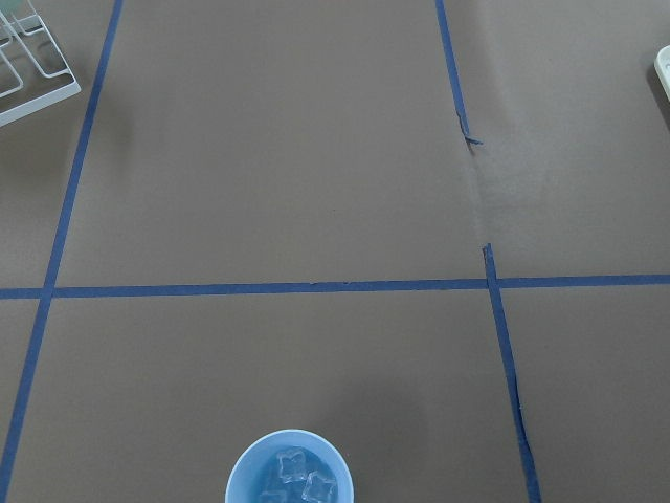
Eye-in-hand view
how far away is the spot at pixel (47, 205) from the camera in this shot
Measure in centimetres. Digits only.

47.0

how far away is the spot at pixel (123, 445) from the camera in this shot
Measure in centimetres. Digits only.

37.9

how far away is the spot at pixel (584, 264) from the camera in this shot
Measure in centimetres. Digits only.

46.0

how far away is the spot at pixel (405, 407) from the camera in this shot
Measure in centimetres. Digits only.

39.8

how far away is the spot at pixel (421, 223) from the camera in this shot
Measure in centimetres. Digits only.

47.4

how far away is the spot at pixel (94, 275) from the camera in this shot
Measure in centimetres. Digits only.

44.0

